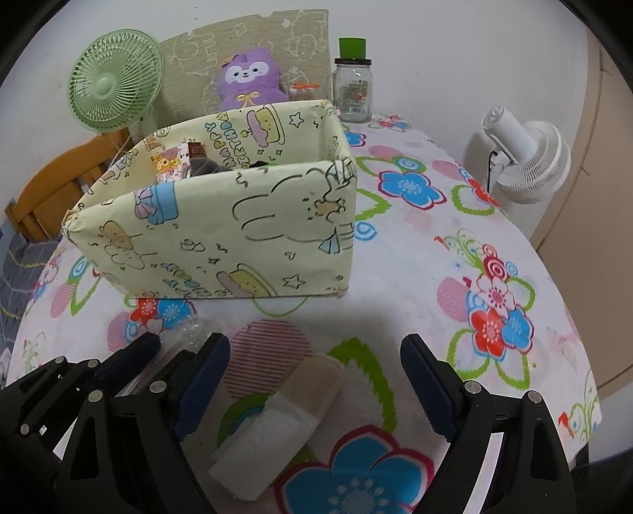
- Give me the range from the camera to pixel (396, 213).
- ~224mm.
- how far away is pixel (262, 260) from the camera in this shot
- ~131mm.
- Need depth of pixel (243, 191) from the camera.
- ~97mm.
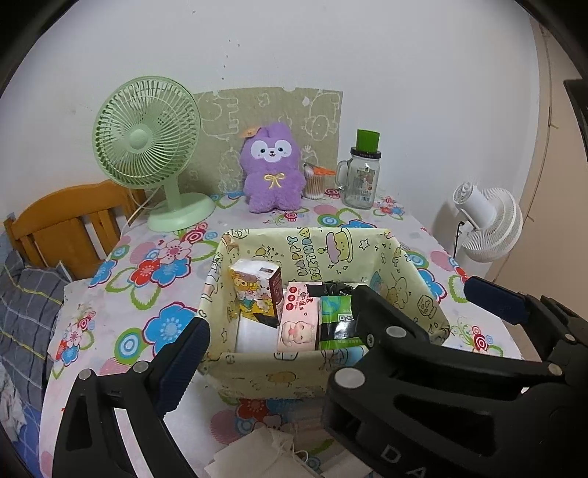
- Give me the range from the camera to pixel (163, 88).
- ~243mm.
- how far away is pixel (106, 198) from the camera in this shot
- ~474mm.
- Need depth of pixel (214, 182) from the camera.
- ~569mm.
